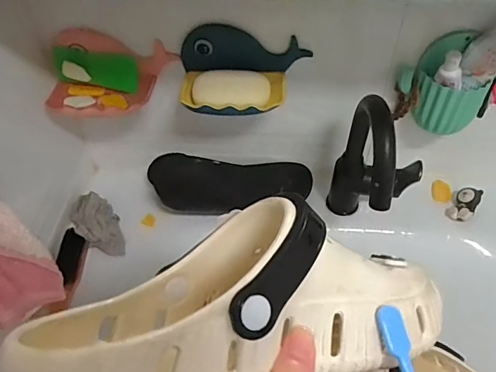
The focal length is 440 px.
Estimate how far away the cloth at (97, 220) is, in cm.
61.4
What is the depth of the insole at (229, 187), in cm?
66.7
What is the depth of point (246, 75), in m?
0.496
